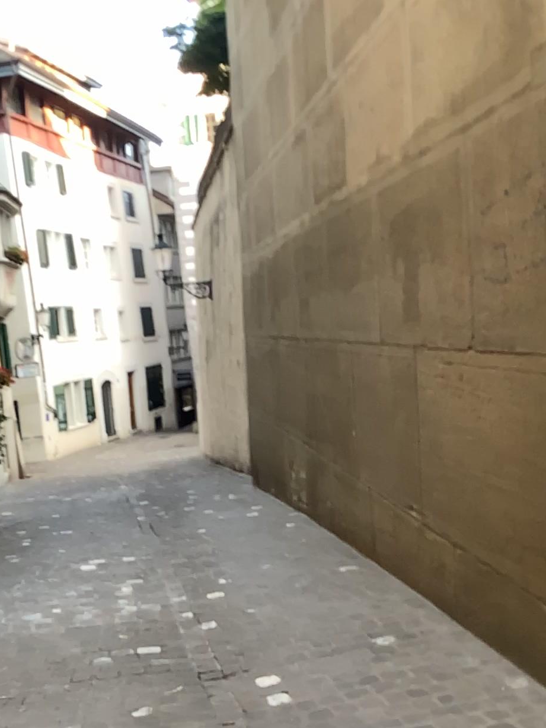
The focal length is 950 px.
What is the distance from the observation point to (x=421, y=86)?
4.45 metres

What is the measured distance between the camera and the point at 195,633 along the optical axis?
4.54 metres

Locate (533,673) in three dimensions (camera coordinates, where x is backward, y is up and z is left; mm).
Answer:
(-3533, -1155, -969)

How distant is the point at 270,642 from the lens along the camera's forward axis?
430cm

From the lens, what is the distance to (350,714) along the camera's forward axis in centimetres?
335

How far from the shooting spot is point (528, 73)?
10.8 feet

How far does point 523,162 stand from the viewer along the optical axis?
3.35m

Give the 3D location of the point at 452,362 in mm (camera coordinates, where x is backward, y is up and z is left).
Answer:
(-4269, 5, -803)

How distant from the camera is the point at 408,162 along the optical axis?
471 centimetres

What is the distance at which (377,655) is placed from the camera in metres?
3.96

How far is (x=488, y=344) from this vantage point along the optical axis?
3792 millimetres

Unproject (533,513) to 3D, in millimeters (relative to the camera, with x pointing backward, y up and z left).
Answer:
(-3492, -549, -952)
